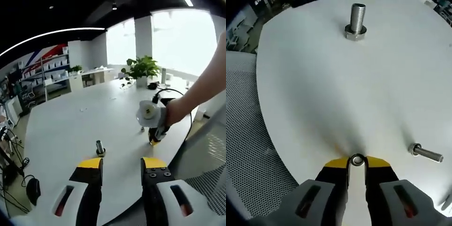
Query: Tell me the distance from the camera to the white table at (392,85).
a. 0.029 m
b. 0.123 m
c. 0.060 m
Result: b.
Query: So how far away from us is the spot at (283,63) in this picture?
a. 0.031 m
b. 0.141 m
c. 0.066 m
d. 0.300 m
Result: b.
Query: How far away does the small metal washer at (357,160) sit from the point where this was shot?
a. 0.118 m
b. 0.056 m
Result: a.
